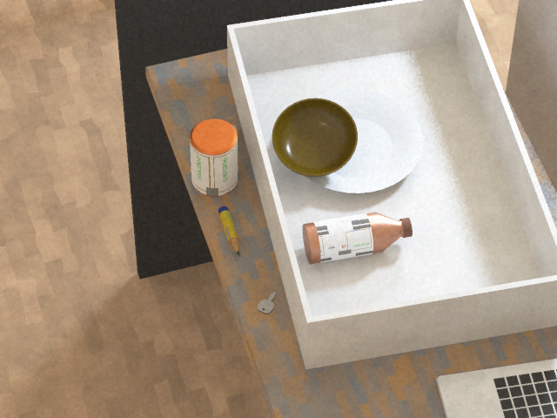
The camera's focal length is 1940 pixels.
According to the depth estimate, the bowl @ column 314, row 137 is 310 cm from the camera.
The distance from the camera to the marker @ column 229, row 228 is 302 cm.
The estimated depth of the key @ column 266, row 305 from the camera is 294 cm.
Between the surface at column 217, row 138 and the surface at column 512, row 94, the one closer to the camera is the surface at column 217, row 138.
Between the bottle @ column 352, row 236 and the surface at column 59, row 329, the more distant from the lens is the surface at column 59, row 329.
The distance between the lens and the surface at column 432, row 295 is 295 cm.
